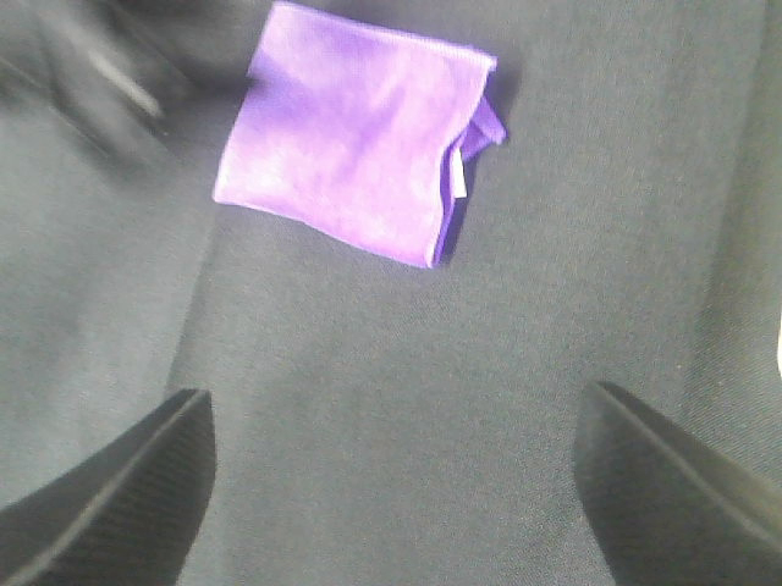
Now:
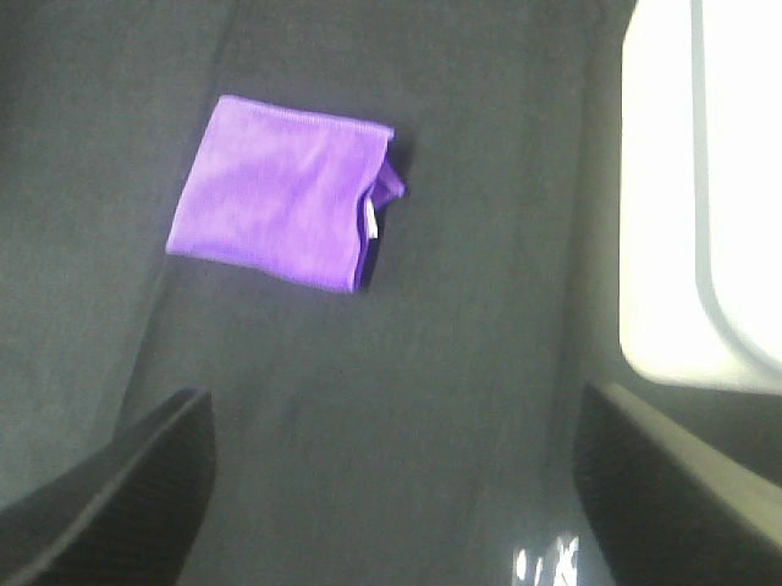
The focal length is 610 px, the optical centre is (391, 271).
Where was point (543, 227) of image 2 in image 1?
[689, 194]
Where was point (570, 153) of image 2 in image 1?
[739, 89]
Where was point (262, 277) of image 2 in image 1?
[323, 239]
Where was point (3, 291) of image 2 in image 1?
[43, 235]
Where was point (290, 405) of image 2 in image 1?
[353, 393]
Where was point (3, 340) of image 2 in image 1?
[46, 290]
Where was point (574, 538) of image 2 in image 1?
hidden
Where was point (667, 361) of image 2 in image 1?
out of view
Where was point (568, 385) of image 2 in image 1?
[702, 404]
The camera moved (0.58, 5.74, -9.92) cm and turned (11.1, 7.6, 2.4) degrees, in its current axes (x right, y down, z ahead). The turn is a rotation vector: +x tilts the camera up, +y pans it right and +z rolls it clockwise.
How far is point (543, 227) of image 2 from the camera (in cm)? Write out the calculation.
Match in image 1: (689, 194)
Lens distortion: small
With the camera's turn undone = (689, 194) rotated by (-11.1, -7.6, -2.4) degrees = (592, 304)
Disparity in y = 304 − 227 = 77 px
Pixels from centre = 304 − 271 = 33 px
Depth = (focal length × move down − pixels from centre × move ahead) ÷ disparity = (610 × 5.74 − 33 × (-9.92)) ÷ 77 = (3501.4 − (-327.36)) ÷ 77 = 3828.76 ÷ 77 = 49.7 cm
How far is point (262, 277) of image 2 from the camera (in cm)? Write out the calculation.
Match in image 1: (323, 239)
Lens distortion: small
With the camera's turn undone = (323, 239) rotated by (-11.1, -7.6, -2.4) degrees = (239, 363)
Disparity in y = 363 − 277 = 86 px
Pixels from centre = 363 − 271 = 92 px
Depth = (focal length × move down − pixels from centre × move ahead) ÷ disparity = (610 × 5.74 − 92 × (-9.92)) ÷ 86 = (3501.4 − (-912.64)) ÷ 86 = 4414.04 ÷ 86 = 51.3 cm
